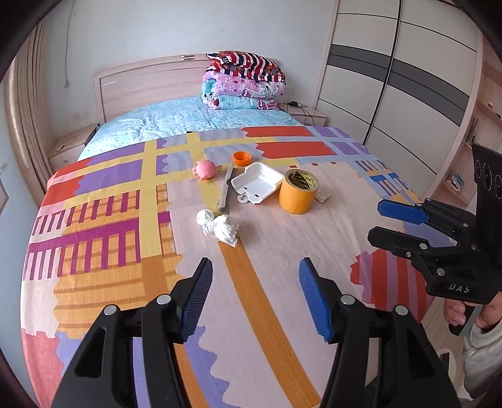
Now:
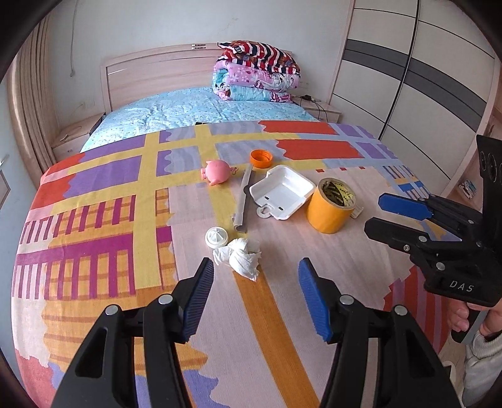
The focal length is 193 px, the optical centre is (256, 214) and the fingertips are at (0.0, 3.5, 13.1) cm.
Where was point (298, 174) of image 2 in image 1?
[271, 168]
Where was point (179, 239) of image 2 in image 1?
[176, 220]
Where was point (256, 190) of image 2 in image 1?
[236, 182]
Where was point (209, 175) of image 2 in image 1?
[199, 172]
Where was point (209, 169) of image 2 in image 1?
[199, 167]
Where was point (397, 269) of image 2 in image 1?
[364, 244]
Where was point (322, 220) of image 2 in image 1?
[290, 202]
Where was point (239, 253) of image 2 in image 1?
[222, 224]
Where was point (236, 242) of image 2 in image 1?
[220, 217]
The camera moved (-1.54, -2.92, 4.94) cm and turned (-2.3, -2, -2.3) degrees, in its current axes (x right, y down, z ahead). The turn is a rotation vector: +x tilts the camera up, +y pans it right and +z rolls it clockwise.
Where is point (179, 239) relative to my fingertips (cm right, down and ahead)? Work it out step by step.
In image 1: (176, 220)
Lens distortion: small
Corrected for the turn = (176, 220) rotated by (2.3, 2, 2.3) degrees = (184, 209)
Shift in y = 209 - 239 = -30 px
Pixels from centre = 209 - 214 = -5 px
Depth = (focal length * move down - pixels from centre * move ahead) / shift = (193 * (-2.92) - (-5) * 4.94) / (-30) = (-563.56 - (-24.7)) / (-30) = -538.86 / (-30) = 18.0 cm
Right of the camera ~ -7.5 cm
Down from the camera ~ 2.4 cm
From the fingertips = (right, down, depth) - fingertips = (-7.5, 2.4, 18.0) - (0.0, 3.5, 13.1) = (-7.5, -1.1, 4.9) cm
Between the fingers? no
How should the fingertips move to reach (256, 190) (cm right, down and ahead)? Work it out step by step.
In image 1: (236, 182)
Lens distortion: small
Corrected for the turn = (236, 182) rotated by (2.3, 2, 2.3) degrees = (244, 173)
Shift in y = 173 - 190 = -17 px
Pixels from centre = 173 - 214 = -41 px
Depth = (focal length * move down - pixels from centre * move ahead) / shift = (193 * (-2.92) - (-41) * 4.94) / (-17) = (-563.56 - (-202.54)) / (-17) = -361.02 / (-17) = 21.2 cm
Right of the camera = (x - centre x) * depth / focal length = (256 - 256) * 21.2 / 193 = 0.0 cm
Down from the camera = (y - centre y) * depth / focal length = (190 - 214) * 21.2 / 193 = -2.6 cm
From the fingertips = (right, down, depth) - fingertips = (0.0, -2.6, 21.2) - (0.0, 3.5, 13.1) = (0.0, -6.1, 8.1) cm
Between the fingers? no
